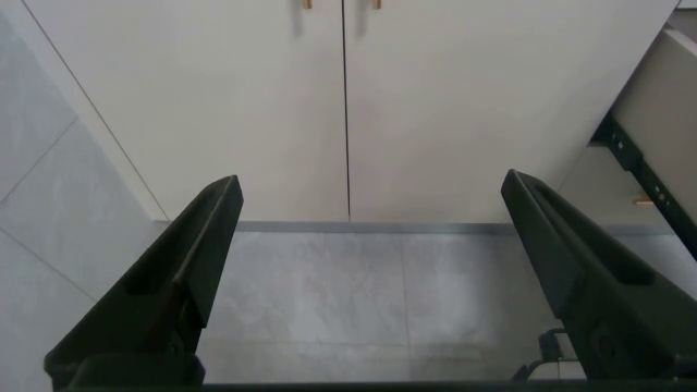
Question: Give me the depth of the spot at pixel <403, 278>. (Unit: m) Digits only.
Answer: 0.89

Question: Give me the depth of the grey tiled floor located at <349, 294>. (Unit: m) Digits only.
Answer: 0.87

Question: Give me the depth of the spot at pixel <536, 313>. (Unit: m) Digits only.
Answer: 0.82

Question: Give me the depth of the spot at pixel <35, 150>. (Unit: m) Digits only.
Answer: 0.54

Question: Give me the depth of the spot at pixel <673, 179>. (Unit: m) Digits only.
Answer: 0.49

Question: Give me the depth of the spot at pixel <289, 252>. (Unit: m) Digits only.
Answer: 0.95

